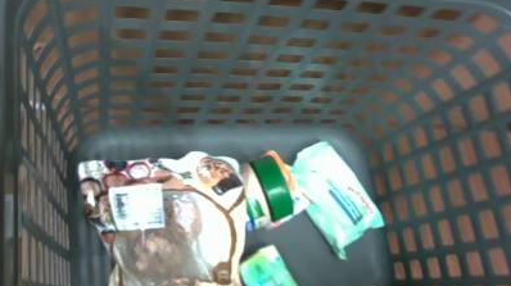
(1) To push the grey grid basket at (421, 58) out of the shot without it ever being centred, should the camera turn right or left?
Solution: left
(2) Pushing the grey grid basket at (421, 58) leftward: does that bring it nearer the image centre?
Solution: yes
